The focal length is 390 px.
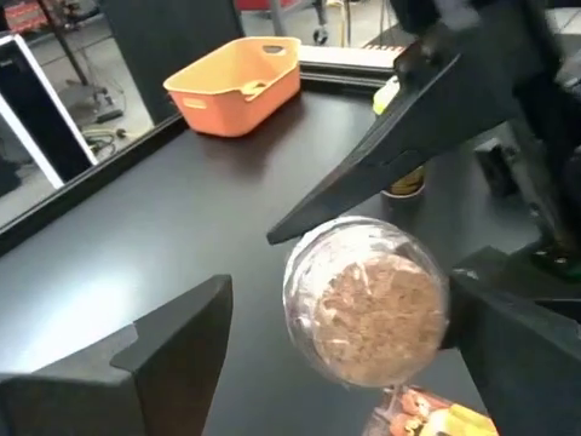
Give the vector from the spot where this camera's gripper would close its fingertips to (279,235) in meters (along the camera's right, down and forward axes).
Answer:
(-0.018, -0.015, 0.011)

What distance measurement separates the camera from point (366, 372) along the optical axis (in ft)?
0.275

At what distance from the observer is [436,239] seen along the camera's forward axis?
366 mm

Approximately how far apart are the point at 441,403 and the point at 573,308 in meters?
0.178

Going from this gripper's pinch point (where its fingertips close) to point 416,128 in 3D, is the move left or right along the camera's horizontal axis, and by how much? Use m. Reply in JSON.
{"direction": "right", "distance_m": 0.020}

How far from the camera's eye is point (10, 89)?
118.2 cm

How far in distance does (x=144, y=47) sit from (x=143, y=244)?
1.444 m

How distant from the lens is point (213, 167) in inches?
21.25

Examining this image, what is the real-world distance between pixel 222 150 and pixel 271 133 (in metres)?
0.076

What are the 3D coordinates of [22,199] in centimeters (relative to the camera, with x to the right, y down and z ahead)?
(-155.0, -10.8, 231.4)

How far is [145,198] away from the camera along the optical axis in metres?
0.516

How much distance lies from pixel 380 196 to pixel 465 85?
0.333 m

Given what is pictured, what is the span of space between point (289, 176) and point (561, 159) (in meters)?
0.389

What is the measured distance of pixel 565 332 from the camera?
6.8 centimetres

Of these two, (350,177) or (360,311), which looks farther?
(350,177)

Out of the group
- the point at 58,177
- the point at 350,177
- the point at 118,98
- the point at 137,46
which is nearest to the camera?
the point at 350,177

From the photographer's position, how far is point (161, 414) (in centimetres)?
6.6

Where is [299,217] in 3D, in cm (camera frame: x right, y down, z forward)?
(0.3, 0.0, 11.7)

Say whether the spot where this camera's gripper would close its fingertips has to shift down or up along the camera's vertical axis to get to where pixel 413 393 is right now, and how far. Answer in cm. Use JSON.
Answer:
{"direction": "down", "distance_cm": 9.9}

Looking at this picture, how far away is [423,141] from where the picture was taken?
106 mm

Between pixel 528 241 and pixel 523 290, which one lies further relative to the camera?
pixel 528 241

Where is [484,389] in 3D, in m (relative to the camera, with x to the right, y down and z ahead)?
(0.044, 0.039, 0.086)

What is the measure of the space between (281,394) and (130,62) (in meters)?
1.673

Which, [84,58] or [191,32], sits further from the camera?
[84,58]

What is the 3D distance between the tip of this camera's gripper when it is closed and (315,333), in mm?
29

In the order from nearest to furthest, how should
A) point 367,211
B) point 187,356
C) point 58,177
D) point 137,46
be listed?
1. point 187,356
2. point 367,211
3. point 58,177
4. point 137,46

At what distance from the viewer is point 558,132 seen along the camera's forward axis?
0.105 meters
